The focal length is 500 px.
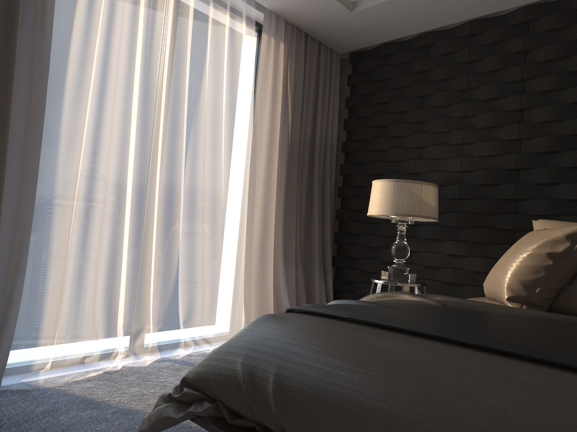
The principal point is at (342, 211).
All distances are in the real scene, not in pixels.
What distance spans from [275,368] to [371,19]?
301cm

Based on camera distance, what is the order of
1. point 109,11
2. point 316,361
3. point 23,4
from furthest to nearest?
point 109,11 > point 23,4 > point 316,361

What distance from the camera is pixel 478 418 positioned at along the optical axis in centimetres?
100

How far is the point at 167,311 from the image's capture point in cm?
308

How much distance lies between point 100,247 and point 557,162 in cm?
274

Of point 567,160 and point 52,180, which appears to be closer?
point 52,180

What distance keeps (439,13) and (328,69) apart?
115 cm

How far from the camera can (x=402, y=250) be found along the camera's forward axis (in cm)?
316

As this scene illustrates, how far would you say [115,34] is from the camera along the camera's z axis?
8.91ft

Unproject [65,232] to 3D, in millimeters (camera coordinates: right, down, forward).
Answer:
(-1415, 110, 2523)

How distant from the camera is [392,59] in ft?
13.4

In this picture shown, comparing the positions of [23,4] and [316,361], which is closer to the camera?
[316,361]

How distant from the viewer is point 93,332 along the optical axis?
270 centimetres

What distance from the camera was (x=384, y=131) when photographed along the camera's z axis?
4.08 metres

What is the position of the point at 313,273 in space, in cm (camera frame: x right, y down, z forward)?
(-24, 51, 402)

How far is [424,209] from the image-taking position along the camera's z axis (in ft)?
9.97

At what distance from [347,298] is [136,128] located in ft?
6.94

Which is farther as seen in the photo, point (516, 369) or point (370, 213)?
point (370, 213)

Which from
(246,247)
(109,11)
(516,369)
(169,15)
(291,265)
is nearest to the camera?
(516,369)

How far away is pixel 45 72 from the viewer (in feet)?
7.87

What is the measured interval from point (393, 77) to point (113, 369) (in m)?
2.89

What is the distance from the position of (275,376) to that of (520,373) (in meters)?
0.65

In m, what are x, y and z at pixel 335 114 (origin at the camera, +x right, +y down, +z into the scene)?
(-0.07, -0.86, 4.42)
